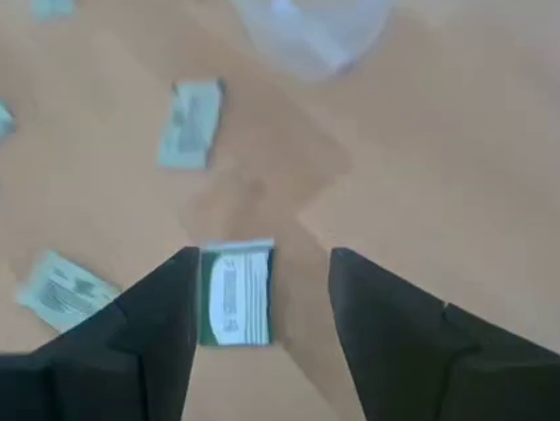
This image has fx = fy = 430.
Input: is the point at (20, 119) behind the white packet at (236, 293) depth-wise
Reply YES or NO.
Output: YES.
